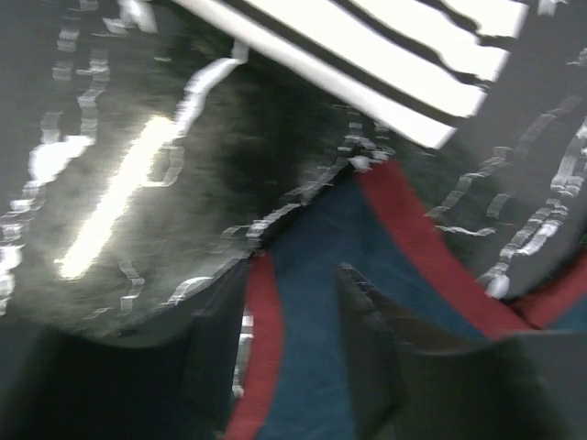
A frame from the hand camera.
<question>If I push the striped cloth at (416, 63) from its left side, will it move away from the centre or toward the centre of the photo?</question>
<answer>Away from the centre.</answer>
<question>If the picture stays fixed, which way must the frame move to put the striped cloth at (416, 63) in the centre, left or right?</question>
<answer>Right.</answer>
